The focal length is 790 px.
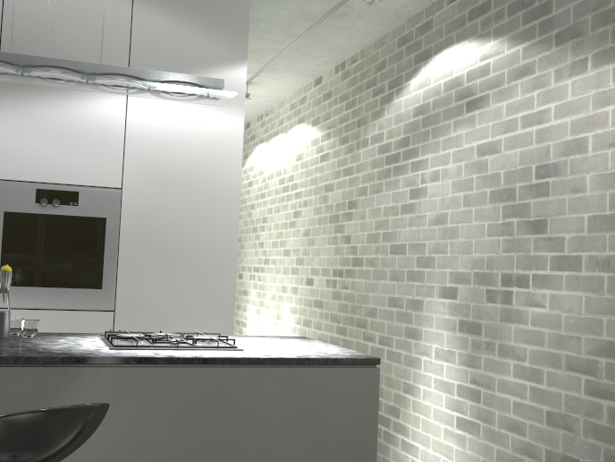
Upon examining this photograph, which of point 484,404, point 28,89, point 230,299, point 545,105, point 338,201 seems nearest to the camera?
point 545,105

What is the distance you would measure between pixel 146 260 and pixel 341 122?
2.36m

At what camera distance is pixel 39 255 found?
173 inches

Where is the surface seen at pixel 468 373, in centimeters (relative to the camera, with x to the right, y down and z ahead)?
(87, 77, 428)

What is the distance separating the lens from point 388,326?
17.3ft

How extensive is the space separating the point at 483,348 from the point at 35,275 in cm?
246

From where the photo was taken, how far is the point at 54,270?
174 inches

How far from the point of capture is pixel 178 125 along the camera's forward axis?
4.67 meters

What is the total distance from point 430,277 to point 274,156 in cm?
365

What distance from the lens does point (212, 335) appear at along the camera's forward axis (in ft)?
12.0

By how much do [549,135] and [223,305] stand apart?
212 cm

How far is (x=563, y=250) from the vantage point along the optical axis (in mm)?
3573

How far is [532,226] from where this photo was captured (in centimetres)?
381

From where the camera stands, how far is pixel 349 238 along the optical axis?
6038mm

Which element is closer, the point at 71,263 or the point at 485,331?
the point at 485,331

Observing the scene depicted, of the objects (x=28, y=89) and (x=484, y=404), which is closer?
(x=484, y=404)

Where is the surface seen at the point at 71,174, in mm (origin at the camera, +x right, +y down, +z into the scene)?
(-1331, -320, 4467)

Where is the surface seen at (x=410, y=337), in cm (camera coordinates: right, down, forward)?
(65, 67, 496)

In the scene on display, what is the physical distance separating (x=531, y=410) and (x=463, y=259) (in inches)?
38.4

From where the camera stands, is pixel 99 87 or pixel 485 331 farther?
pixel 485 331

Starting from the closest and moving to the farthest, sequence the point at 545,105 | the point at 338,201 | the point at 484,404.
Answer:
the point at 545,105
the point at 484,404
the point at 338,201

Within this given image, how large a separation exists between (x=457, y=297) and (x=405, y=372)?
0.80m

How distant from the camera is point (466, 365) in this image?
432cm
